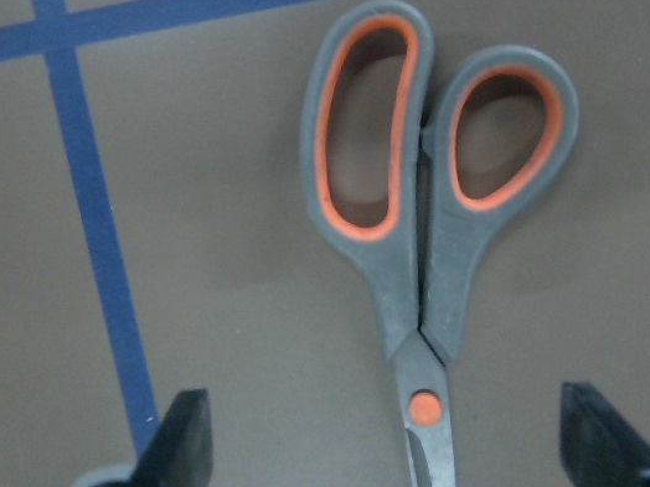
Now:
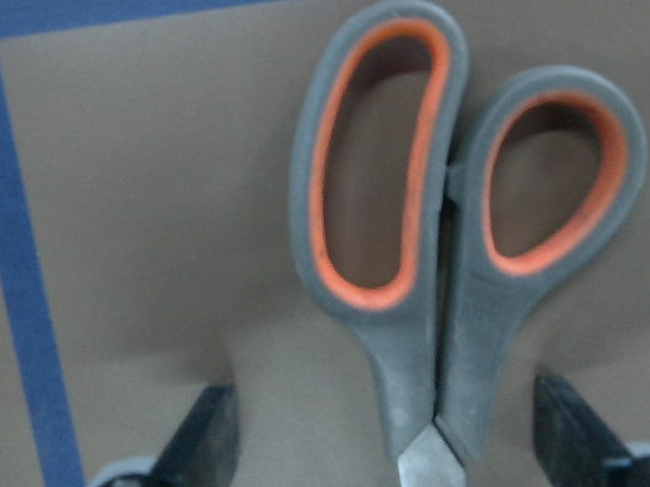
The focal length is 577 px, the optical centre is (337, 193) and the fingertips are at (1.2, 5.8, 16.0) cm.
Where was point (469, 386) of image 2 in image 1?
[445, 300]
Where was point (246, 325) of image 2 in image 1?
[270, 258]
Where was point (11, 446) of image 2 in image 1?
[95, 358]
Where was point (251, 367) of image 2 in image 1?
[275, 291]
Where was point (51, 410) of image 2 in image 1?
[124, 329]
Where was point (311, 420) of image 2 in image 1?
[324, 332]
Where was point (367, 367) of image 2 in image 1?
[365, 287]
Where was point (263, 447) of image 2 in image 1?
[285, 354]
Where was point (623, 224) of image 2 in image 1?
[561, 168]
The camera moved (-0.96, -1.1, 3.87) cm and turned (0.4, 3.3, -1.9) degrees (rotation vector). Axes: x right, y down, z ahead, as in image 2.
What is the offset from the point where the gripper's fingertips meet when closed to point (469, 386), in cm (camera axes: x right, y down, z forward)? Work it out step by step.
Same point in image 1: (445, 300)
Lens distortion: small
Corrected for the turn = (445, 300) rotated by (-0.4, -3.3, 1.9) degrees = (407, 306)
Shift in y = 306 - 386 = -80 px
Pixels from centre = 306 - 193 = 113 px
Depth = (focal length * move down - pixels from centre * move ahead) / shift = (577 * (-1.1) - 113 * 3.87) / (-80) = (-634.7 - 437.31) / (-80) = -1072.01 / (-80) = 13.4 cm
Right of the camera = (x - centre x) * depth / focal length = (469 - 337) * 13.4 / 577 = 3.1 cm
Down from the camera = (y - centre y) * depth / focal length = (386 - 193) * 13.4 / 577 = 4.5 cm
Offset = (right, down, depth) - fingertips = (3.1, 4.5, 13.4) - (1.2, 5.8, 16.0) = (1.9, -1.3, -2.6) cm
Would the fingertips close on that exact spot? maybe
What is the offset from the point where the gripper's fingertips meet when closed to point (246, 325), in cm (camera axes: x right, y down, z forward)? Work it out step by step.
Same point in image 1: (270, 258)
Lens distortion: small
Corrected for the turn = (270, 258) rotated by (-0.4, -3.3, 1.9) degrees = (234, 260)
Shift in y = 260 - 325 = -65 px
Pixels from centre = 260 - 193 = 67 px
Depth = (focal length * move down - pixels from centre * move ahead) / shift = (577 * (-1.1) - 67 * 3.87) / (-65) = (-634.7 - 259.29) / (-65) = -893.99 / (-65) = 13.8 cm
Right of the camera = (x - centre x) * depth / focal length = (246 - 337) * 13.8 / 577 = -2.2 cm
Down from the camera = (y - centre y) * depth / focal length = (325 - 193) * 13.8 / 577 = 3.2 cm
Offset = (right, down, depth) - fingertips = (-2.2, 3.2, 13.8) - (1.2, 5.8, 16.0) = (-3.4, -2.6, -2.2) cm
Would the fingertips close on that exact spot? no
